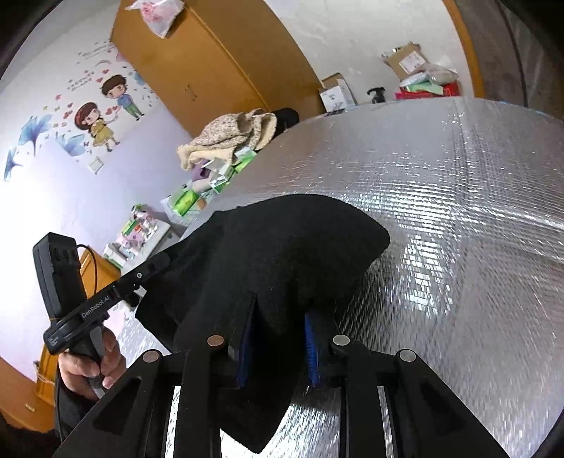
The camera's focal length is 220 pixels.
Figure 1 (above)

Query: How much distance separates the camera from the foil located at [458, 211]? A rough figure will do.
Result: 15 cm from the camera.
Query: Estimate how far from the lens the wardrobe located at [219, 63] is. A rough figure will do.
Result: Around 74 cm.
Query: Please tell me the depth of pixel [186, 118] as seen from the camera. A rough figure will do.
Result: The camera is 122 cm from pixel [186, 118].
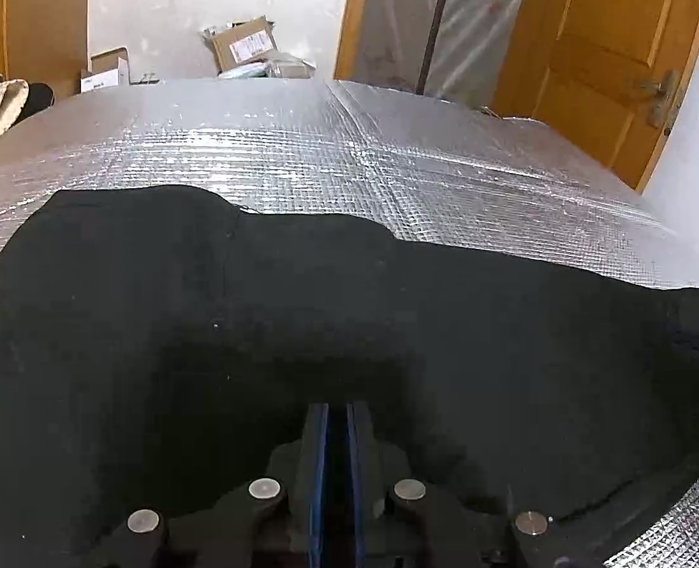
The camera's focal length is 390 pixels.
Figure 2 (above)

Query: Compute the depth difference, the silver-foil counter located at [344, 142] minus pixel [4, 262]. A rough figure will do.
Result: 23 cm behind.
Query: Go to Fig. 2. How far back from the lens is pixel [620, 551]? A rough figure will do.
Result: Pixel [620, 551] sits about 10 cm away.
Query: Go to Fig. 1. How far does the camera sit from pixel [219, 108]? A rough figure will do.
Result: Looks like 102 cm.
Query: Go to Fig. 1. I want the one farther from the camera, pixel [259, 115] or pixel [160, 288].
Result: Pixel [259, 115] is further.
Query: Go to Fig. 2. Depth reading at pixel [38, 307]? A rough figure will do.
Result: Close to 11 cm.
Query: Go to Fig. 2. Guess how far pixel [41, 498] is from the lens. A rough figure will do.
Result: 8 cm or so.
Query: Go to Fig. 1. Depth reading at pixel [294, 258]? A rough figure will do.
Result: Maybe 12 cm.
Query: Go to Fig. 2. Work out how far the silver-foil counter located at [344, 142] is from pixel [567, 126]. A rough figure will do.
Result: Straight line: 123 cm.
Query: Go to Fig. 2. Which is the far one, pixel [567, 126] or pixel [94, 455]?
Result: It's pixel [567, 126].
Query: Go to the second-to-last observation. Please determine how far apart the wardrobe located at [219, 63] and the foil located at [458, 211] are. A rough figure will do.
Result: 110 cm or so.
